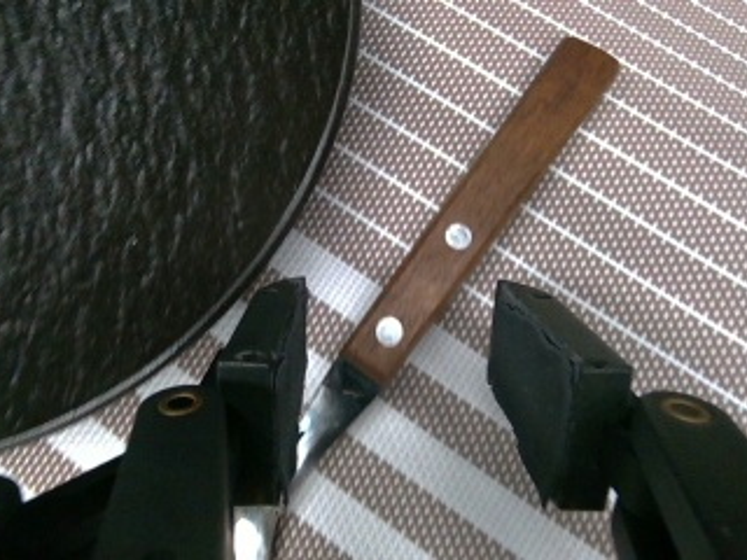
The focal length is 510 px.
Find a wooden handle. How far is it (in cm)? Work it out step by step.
Position in the image: (475, 220)
Opposite edges: (362, 368), (597, 49)
Apparent size = √((597 - 362)² + (368 - 49)²) = 396 px
True size ≈ 9.9 cm
Distance from the camera = focal length × true size / apparent size = 510 × 9.9 / 396 = 12.8 cm
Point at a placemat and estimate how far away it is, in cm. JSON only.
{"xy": [673, 176], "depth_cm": 13.0}
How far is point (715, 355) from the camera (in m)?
0.123
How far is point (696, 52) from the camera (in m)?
0.135
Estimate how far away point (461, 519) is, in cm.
12.1
